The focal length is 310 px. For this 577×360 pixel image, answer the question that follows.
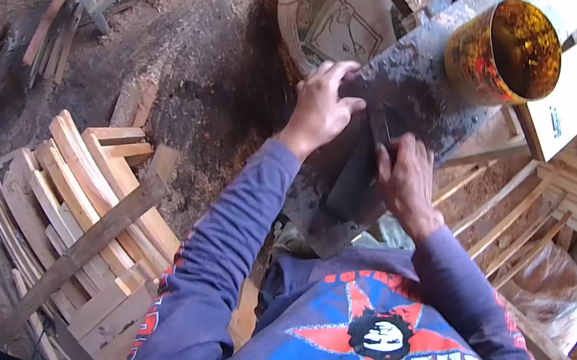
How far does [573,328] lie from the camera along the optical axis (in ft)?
3.684

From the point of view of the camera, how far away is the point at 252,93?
1332mm

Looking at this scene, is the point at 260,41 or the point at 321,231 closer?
the point at 321,231

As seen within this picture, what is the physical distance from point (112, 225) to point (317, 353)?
2.418 ft

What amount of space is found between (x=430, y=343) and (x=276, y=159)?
0.279 m

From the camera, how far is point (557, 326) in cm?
116.0

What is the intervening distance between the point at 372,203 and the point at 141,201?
1.983 ft

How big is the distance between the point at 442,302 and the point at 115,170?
97.1cm

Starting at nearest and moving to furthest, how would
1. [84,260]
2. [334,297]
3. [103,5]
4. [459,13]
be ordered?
1. [334,297]
2. [459,13]
3. [84,260]
4. [103,5]

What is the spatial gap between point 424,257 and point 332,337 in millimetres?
178

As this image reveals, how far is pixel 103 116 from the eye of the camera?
128.8 centimetres

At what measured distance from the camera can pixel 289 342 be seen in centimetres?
27.9

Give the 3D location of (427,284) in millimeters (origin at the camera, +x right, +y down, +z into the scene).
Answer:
(188, 151, 388)

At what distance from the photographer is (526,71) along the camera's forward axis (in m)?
0.406

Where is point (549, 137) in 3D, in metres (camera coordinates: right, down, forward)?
(0.578, -0.088, 0.514)

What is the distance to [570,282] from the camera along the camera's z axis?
1.180 meters

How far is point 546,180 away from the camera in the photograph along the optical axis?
1248 millimetres

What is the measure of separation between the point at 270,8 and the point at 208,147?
0.674 m

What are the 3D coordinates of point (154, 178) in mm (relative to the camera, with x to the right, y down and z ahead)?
(-353, 1, 767)

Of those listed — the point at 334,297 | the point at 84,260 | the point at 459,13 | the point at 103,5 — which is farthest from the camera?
the point at 103,5

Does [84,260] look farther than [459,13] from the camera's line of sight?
Yes

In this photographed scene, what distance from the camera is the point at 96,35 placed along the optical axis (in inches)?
47.47
